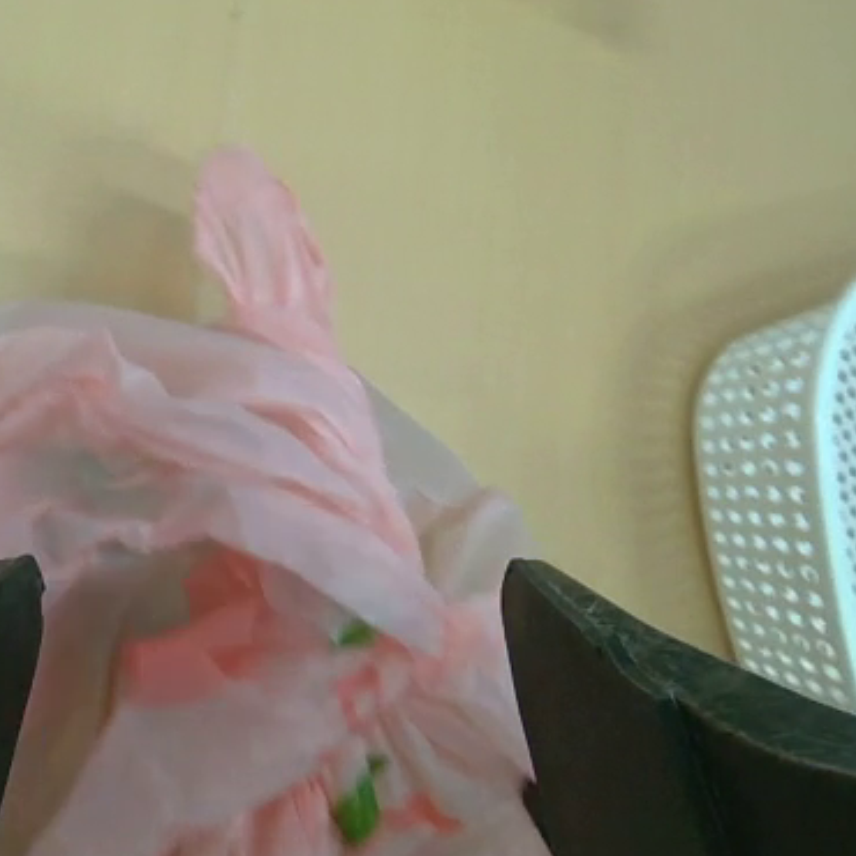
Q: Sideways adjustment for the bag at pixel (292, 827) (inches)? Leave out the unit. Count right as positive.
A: +0.1
